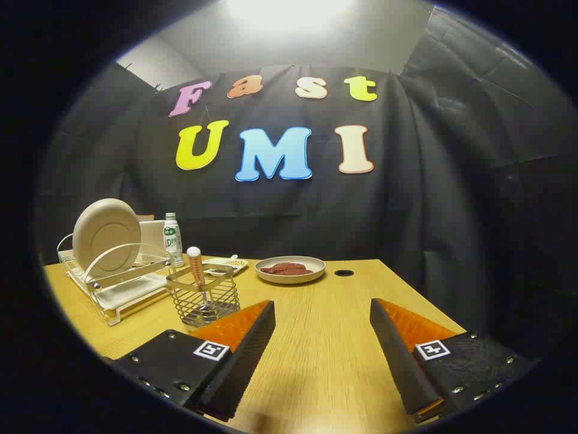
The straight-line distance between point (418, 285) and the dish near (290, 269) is 0.603m.
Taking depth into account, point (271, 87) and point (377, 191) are 0.949m apart.
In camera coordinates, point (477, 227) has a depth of 0.439m.
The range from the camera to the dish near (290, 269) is 0.537m.
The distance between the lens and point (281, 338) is 0.239m.
